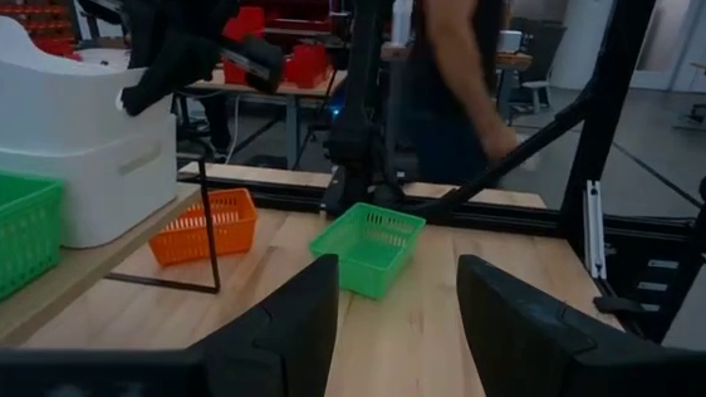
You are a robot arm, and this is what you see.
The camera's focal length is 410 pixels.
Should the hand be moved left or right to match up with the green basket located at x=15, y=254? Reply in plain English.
Easy: left.
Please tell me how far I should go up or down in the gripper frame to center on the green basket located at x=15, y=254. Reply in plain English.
The gripper should go 6.5 cm down.
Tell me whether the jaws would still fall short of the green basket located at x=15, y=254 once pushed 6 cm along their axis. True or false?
True
